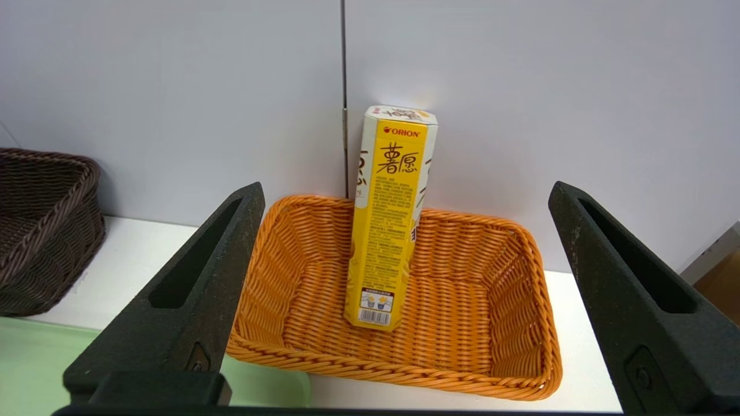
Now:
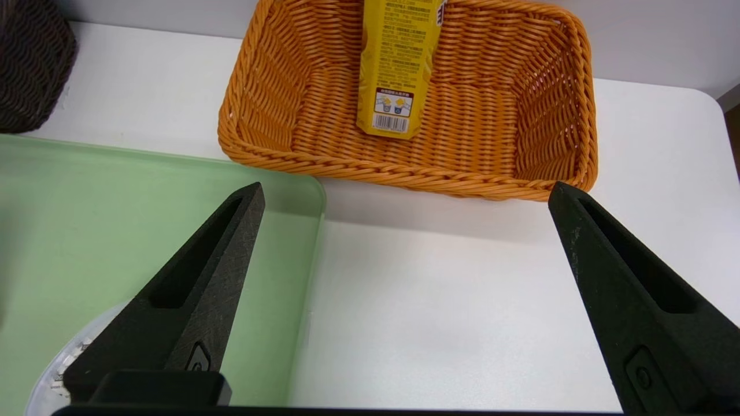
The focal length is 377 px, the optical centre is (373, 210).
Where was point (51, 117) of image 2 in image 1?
[62, 301]
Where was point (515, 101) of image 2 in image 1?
[486, 293]
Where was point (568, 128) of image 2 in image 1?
[531, 324]
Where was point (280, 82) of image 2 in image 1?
[278, 276]
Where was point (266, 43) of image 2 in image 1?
[270, 245]
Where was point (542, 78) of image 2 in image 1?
[506, 276]
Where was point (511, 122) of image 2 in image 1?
[484, 313]
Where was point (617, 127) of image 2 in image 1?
[580, 317]
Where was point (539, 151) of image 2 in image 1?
[511, 344]
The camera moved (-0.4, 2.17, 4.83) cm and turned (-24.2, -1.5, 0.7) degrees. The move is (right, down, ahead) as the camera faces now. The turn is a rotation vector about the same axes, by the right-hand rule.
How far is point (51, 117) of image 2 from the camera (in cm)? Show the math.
Match in image 1: (62, 301)
Lens distortion: small
With the camera's turn undone = (62, 301) rotated by (24.2, 1.5, -0.7) degrees = (82, 143)
Parallax in x = 82 - 51 = 31 px
Pixels from centre = 82 - 373 = -291 px
Depth = (focal length · move right - pixels from centre · move ahead) / parallax = (377 · (-0.4) - (-291) · 4.83) / 31 = (-150.8 - (-1405.53)) / 31 = 1254.73 / 31 = 40.5 cm
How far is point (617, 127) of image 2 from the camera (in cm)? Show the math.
Match in image 1: (580, 317)
Lens distortion: small
With the camera's turn undone = (580, 317) rotated by (24.2, 1.5, -0.7) degrees = (588, 152)
Parallax in x = 588 - 617 = -29 px
Pixels from centre = 588 - 373 = 215 px
Depth = (focal length · move right - pixels from centre · move ahead) / parallax = (377 · (-0.4) - 215 · 4.83) / (-29) = (-150.8 - 1038.45) / (-29) = -1189.25 / (-29) = 41.0 cm
